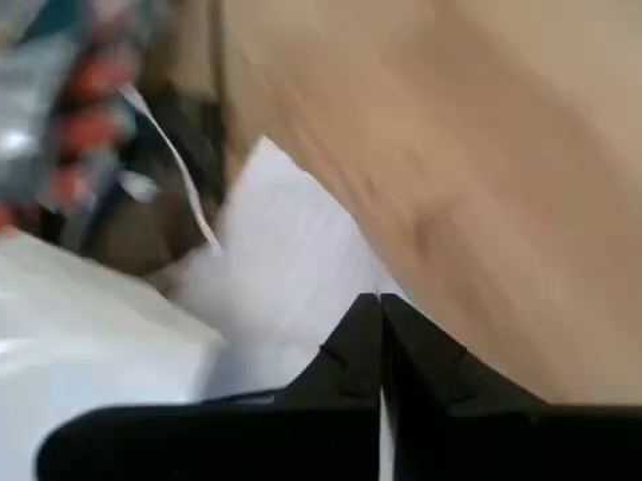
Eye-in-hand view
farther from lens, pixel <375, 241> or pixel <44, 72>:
pixel <44, 72>
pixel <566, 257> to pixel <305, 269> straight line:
10.4 cm
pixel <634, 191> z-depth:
16.0 cm
